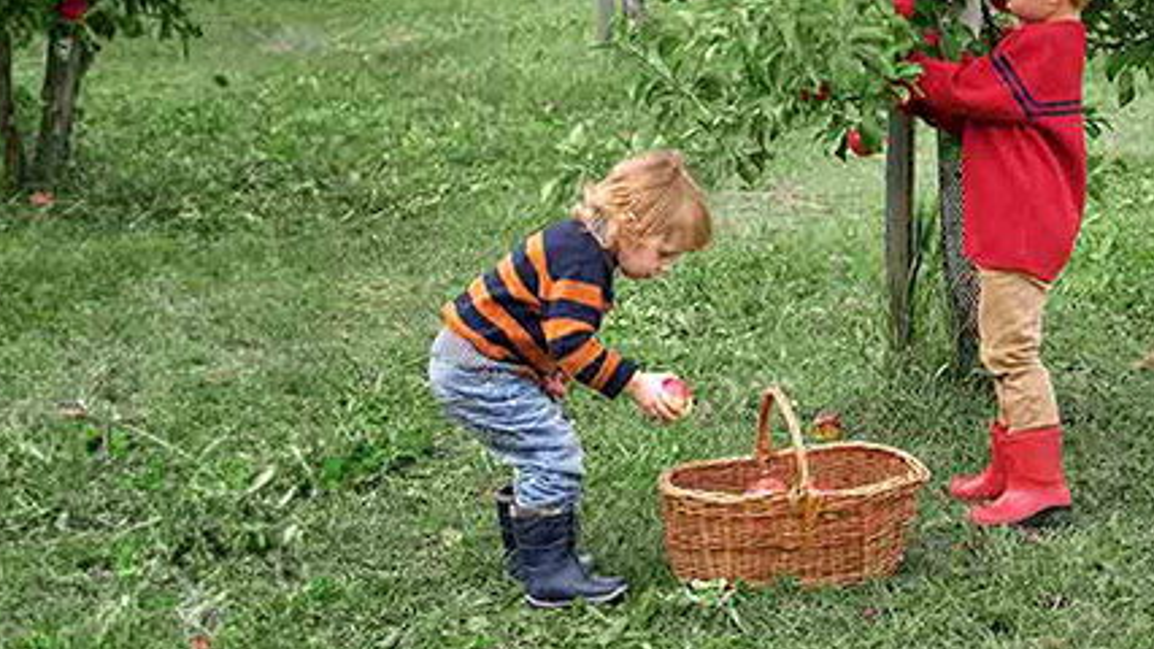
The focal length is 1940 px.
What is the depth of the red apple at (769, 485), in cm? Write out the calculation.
Opposite edges: (744, 492), (786, 484)
True size ≈ 9.7 cm
Size in the image = √((786 − 744)² + (492 − 484)²) = 43 px
Distance from the camera = focal length × true size ÷ size in the image = 1940 × 9.7 ÷ 43 = 437.6 cm
